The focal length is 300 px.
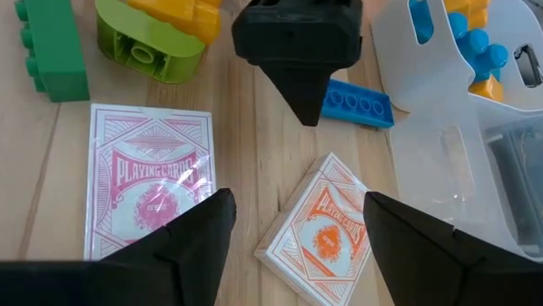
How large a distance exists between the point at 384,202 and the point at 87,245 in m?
0.131

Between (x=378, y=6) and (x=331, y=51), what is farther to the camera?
(x=378, y=6)

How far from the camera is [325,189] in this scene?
0.207 m

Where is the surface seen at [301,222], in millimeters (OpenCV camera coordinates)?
(19, 45, 190)

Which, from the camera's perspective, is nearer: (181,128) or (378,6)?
(181,128)

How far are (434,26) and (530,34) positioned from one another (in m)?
0.195

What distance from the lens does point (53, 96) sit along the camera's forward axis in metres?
0.159

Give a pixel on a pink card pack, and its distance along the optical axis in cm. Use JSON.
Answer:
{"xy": [149, 182], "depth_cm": 15.6}

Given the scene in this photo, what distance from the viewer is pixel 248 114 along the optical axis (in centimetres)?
22.0

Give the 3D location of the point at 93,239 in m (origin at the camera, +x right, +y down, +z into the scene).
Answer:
(-0.083, 0.040, 0.138)

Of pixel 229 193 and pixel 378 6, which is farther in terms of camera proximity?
pixel 378 6

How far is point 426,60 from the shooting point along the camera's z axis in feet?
0.831

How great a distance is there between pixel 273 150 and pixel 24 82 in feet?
0.505

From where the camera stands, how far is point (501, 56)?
0.989 ft

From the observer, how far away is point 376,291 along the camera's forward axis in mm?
223

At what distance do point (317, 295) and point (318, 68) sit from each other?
0.133m

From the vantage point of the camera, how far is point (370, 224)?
0.326ft

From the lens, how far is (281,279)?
7.54 inches

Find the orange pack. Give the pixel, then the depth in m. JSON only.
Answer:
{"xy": [321, 232], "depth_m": 0.195}
